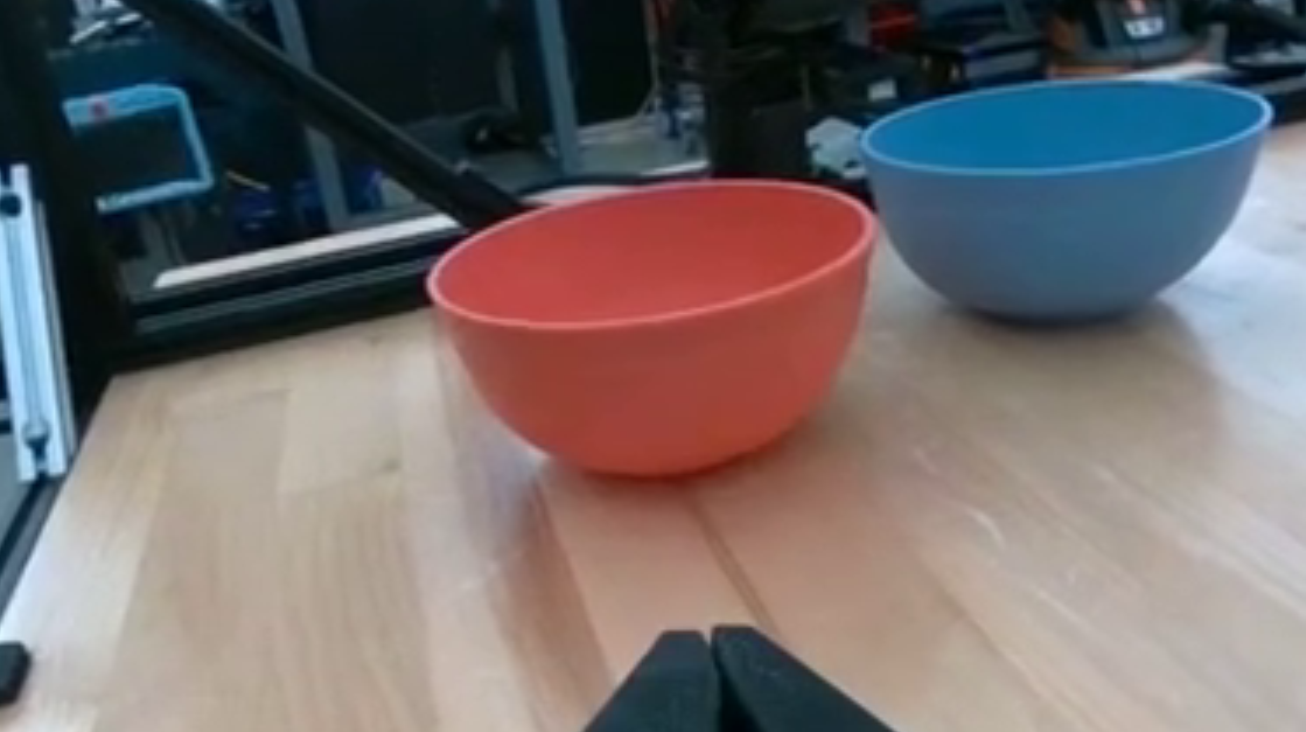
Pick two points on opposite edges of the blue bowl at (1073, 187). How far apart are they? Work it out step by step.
Real span ≈ 12.5 cm
Opposite edges: (877, 199), (1241, 199)
Apparent span = 1241 - 877 = 364 px
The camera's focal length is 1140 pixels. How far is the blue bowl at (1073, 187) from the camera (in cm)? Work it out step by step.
Distance = focal length · real span / apparent span = 1140 · 12.5 / 364 = 39.1 cm
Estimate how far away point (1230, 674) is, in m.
0.26
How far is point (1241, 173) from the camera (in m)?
0.39
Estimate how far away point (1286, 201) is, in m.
0.52
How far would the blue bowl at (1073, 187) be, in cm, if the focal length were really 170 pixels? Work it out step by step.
Distance = focal length · real span / apparent span = 170 · 12.5 / 364 = 5.8 cm
